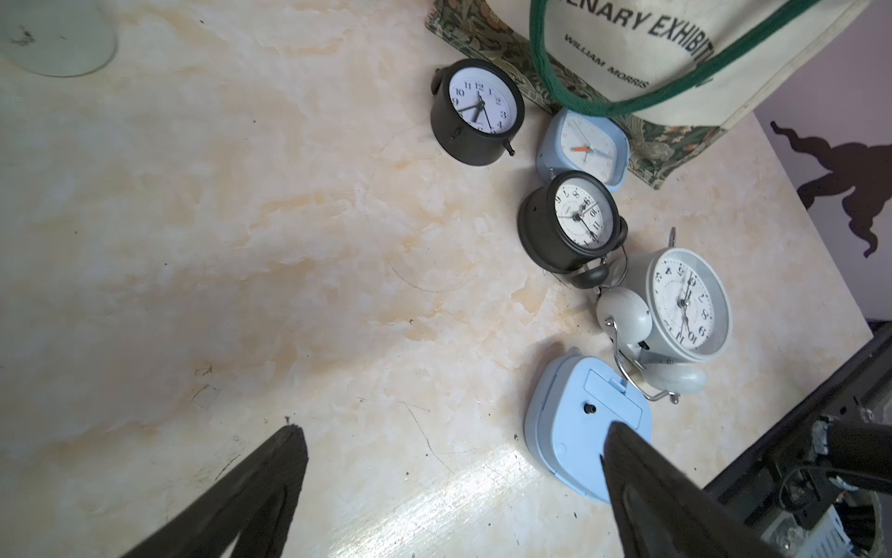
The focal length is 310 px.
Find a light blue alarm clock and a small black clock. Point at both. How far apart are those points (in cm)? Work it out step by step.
Light blue alarm clock: at (583, 144), depth ≈ 33.8 cm
Small black clock: at (478, 101), depth ≈ 29.9 cm
Offset in the image plane ≈ 12.0 cm
Depth offset = 33.8 − 29.9 = 3.9 cm
Straight-line distance = √(offset in the image plane² + depth offset²) = √(12.0² + 3.9²) = 12.6 cm
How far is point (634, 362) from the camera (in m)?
0.290
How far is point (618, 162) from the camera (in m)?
0.347
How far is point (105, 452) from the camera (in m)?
0.181
